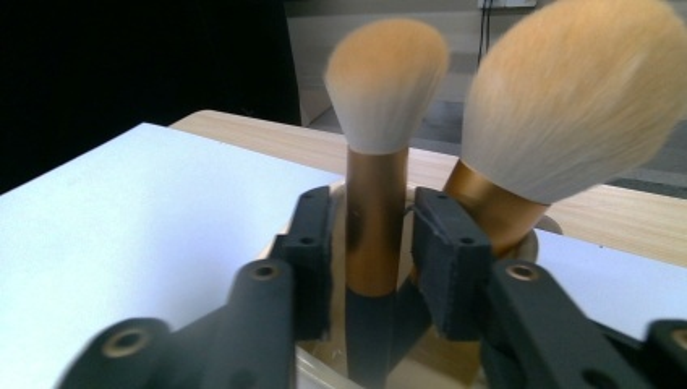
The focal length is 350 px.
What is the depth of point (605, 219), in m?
0.27
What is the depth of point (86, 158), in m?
0.47
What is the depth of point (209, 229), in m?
0.31
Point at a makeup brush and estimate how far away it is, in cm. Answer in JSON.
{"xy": [388, 65], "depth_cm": 8.8}
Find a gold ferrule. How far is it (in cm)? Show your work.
Location: (378, 172)
Edge pixels: (369, 296), (377, 156)
Size in pixels = √((377 - 369)² + (296 - 156)²) = 140 px
Physical size ≈ 4.0 cm
Depth = focal length × physical size / size in pixels = 350 × 4.0 / 140 = 10.0 cm
